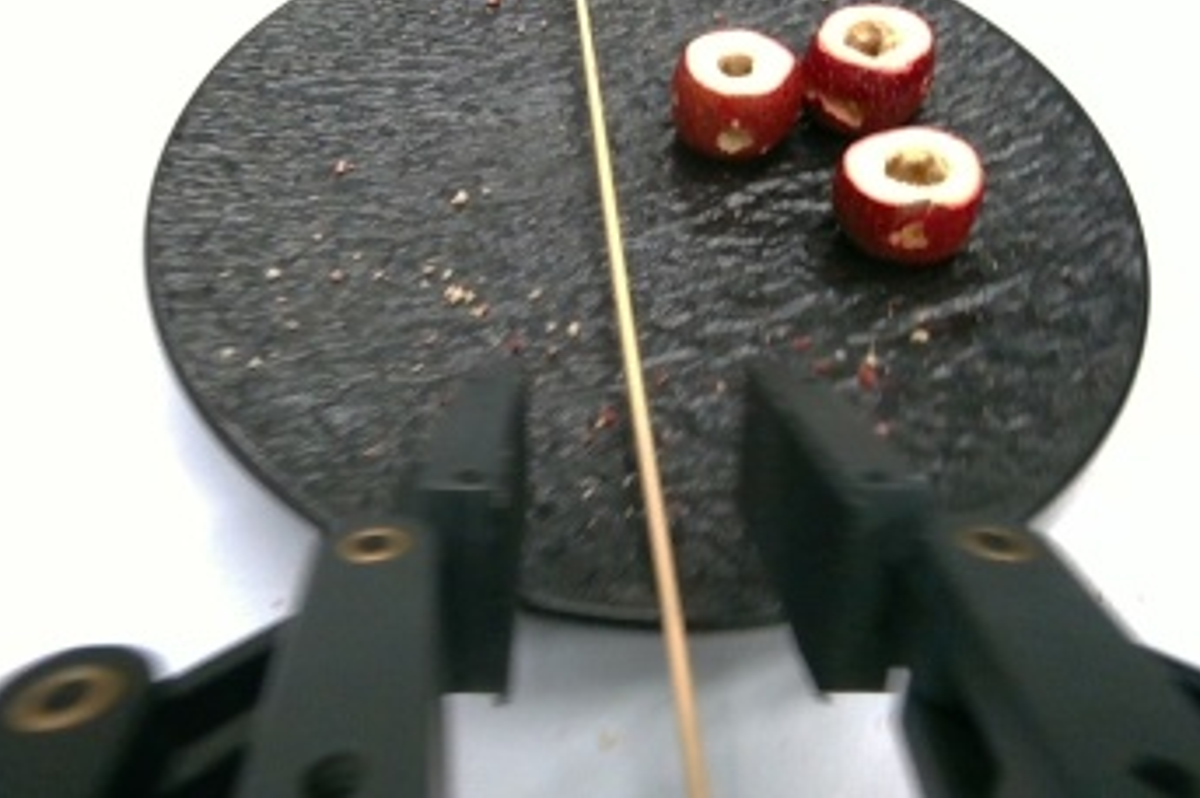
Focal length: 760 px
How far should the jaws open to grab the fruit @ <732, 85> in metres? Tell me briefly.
Looks like 0.029 meters.
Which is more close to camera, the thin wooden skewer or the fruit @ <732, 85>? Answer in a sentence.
It looks like the thin wooden skewer is nearer.
